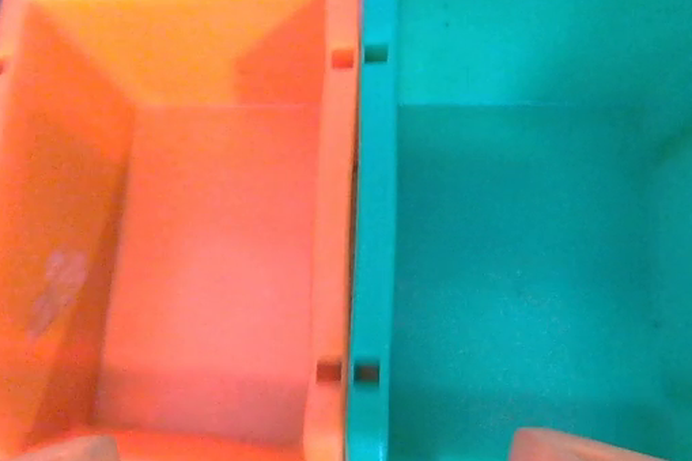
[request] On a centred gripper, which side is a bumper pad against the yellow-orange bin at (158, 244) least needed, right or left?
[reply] right
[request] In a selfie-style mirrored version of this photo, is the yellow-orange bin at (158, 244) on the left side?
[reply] no
